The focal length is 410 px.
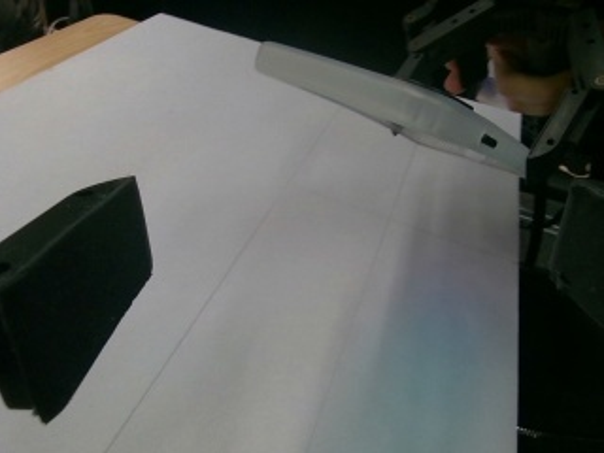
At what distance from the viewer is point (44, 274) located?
62mm

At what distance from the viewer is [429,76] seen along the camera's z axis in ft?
0.745

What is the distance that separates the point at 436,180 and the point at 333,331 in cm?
19.8

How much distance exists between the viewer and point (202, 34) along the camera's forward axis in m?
0.547

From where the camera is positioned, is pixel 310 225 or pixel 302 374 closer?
pixel 302 374

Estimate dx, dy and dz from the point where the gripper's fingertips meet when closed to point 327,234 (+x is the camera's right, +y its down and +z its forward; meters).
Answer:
(0.010, 0.011, 0.215)

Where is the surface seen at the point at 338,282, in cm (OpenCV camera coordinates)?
(2.7, 4.0, 29.1)

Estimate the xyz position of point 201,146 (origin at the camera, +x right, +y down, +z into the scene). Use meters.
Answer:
(-0.092, -0.074, 0.383)

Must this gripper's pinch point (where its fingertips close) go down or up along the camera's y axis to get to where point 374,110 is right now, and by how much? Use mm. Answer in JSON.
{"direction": "up", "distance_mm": 27}

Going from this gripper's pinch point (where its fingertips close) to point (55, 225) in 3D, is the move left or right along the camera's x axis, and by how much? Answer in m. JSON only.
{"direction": "left", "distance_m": 0.051}

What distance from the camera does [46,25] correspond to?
1.552 metres

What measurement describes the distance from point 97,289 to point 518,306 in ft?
0.967

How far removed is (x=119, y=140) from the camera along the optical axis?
0.378m

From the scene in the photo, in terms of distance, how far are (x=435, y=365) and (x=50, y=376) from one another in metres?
0.234

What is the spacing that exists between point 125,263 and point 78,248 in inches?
0.54

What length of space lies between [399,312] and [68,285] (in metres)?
0.240

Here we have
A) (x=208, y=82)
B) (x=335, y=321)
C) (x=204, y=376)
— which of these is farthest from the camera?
(x=208, y=82)

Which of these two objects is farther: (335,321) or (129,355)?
(335,321)

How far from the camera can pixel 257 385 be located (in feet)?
0.771

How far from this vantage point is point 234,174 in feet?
1.183

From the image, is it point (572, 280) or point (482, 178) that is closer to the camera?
point (572, 280)

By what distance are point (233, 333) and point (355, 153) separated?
220mm

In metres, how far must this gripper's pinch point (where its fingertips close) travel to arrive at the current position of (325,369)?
0.165

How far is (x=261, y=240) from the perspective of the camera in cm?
31.1

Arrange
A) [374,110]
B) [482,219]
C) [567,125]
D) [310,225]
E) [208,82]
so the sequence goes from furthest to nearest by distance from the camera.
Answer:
1. [208,82]
2. [482,219]
3. [310,225]
4. [567,125]
5. [374,110]

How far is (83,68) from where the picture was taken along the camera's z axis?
456 millimetres

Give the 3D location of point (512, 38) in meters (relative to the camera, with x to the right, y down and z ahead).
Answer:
(0.126, -0.112, 0.237)
